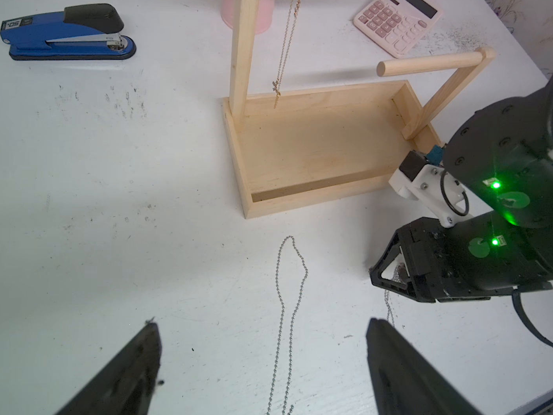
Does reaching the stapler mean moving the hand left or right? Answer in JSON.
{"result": "left"}

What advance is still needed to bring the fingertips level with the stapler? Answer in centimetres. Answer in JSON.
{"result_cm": 33.2}

